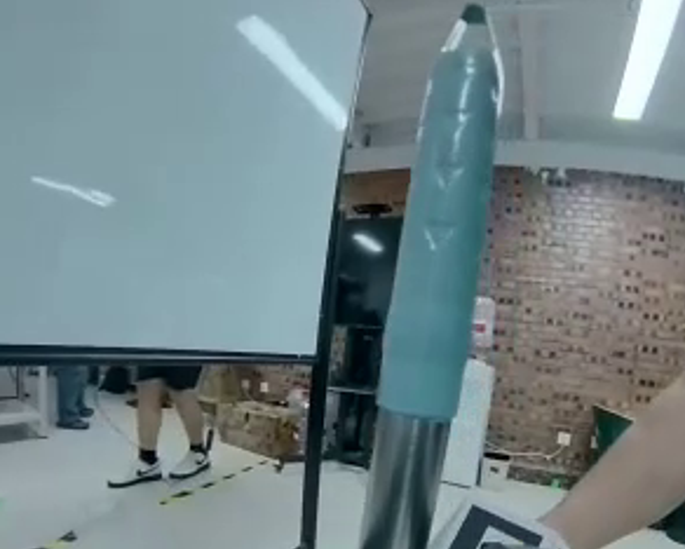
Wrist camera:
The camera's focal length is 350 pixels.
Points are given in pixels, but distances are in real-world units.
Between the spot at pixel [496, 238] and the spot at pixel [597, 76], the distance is 140 centimetres.
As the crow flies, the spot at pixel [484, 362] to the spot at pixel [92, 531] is 240 centimetres.
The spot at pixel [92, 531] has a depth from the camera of 108 centimetres.
